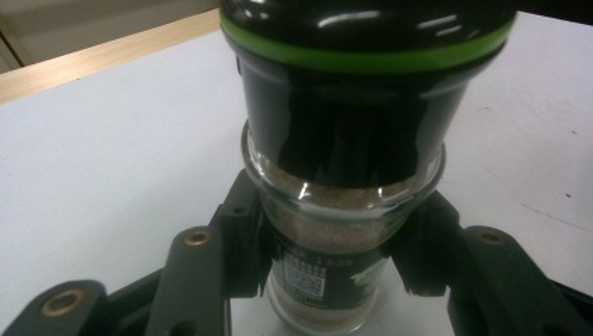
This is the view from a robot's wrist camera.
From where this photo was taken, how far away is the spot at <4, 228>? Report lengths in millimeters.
138 millimeters
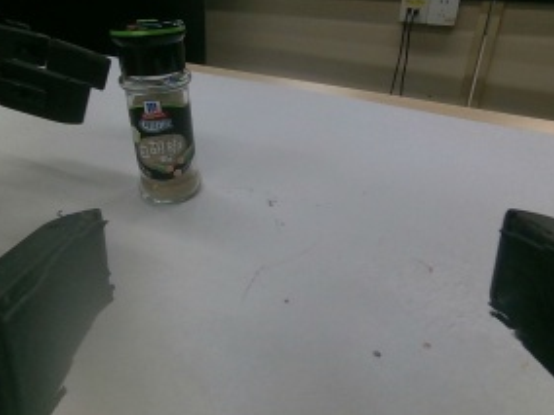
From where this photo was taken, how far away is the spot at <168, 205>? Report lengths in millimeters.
271 millimeters
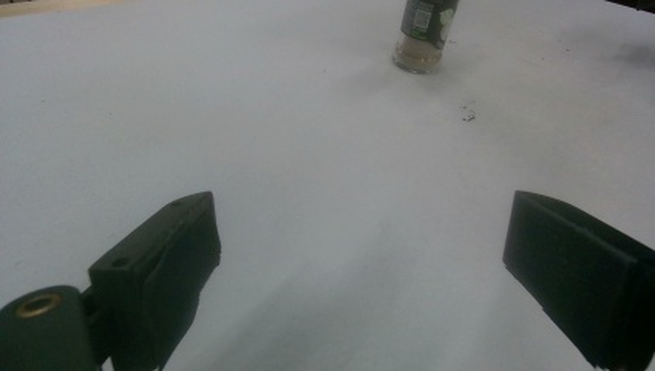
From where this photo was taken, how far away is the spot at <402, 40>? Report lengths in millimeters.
266 millimeters
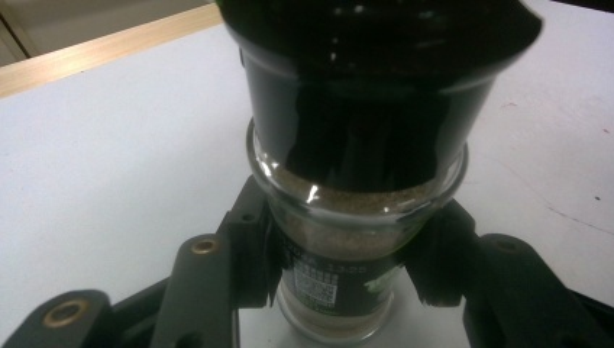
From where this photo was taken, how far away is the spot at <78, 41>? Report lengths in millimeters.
1193 millimeters
